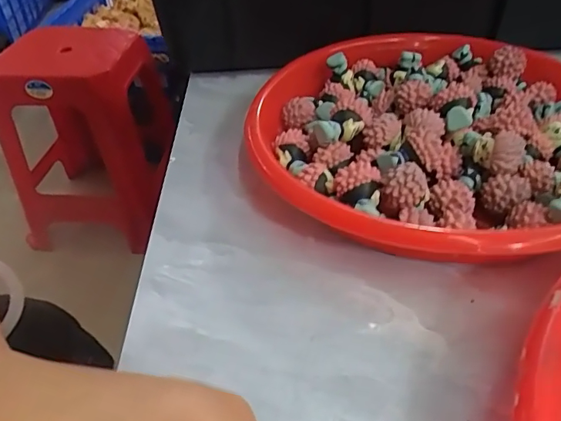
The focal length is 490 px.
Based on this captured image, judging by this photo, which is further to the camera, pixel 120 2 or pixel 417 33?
pixel 120 2

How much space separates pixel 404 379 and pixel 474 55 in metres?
0.226

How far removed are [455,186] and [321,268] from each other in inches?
2.69

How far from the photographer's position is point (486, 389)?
16.3 cm

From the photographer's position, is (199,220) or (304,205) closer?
(304,205)

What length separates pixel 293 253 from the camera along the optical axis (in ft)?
0.710

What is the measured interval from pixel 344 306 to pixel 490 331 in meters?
0.056

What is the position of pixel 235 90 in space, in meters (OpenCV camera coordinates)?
(-0.030, -0.082, 0.336)

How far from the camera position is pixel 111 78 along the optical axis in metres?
1.170

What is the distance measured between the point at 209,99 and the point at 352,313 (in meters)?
0.196

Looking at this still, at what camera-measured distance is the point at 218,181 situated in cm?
25.7

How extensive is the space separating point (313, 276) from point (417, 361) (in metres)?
0.055

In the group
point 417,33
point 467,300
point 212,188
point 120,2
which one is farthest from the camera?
point 120,2

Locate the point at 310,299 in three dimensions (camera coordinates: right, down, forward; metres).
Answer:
(0.012, 0.036, 0.196)

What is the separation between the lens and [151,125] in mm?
1534

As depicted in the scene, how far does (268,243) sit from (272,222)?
1.4cm

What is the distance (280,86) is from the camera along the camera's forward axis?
0.295 m

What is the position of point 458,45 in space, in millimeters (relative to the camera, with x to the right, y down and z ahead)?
(115, -106, 309)

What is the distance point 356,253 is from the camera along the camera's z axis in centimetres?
21.3

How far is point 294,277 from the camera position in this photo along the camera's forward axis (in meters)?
0.206

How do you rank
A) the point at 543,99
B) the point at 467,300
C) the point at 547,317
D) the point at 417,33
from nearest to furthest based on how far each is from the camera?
1. the point at 547,317
2. the point at 467,300
3. the point at 543,99
4. the point at 417,33

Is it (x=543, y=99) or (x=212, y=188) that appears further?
(x=543, y=99)

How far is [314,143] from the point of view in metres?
0.246
